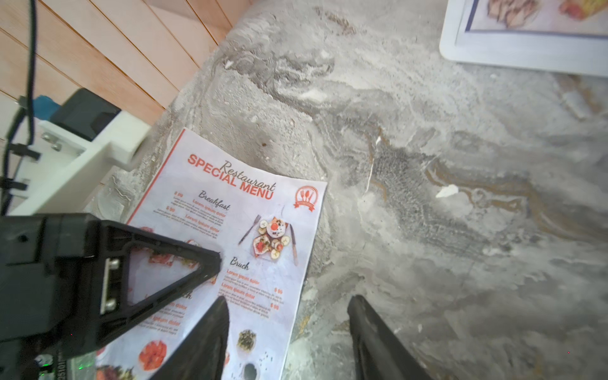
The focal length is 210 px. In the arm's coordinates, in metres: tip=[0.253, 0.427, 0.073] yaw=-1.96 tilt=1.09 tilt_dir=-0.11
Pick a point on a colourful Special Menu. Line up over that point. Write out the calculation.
Colourful Special Menu: pixel (237, 210)
Going straight down, the gripper lands at: (333, 315)
Error right in the image ≈ -0.081 m
Error up in the image ≈ 0.081 m
Image right, in the arm's axes = (cos(yaw), sin(yaw)) = (cos(-1.96), sin(-1.96)) = (-0.379, -0.925)
Image up, in the arm's axes = (-sin(yaw), cos(yaw)) = (0.925, -0.379)
Move = error right × image right + error up × image up = -0.081 × (-0.379, -0.925) + 0.081 × (0.925, -0.379) = (0.106, 0.044) m
Goal = tip + move = (0.253, 0.427) + (0.106, 0.044) = (0.359, 0.471) m
Length of the move = √(0.106² + 0.044²) = 0.115 m
Lined up to begin with (within 0.02 m)? 0.115 ≥ 0.02, so no
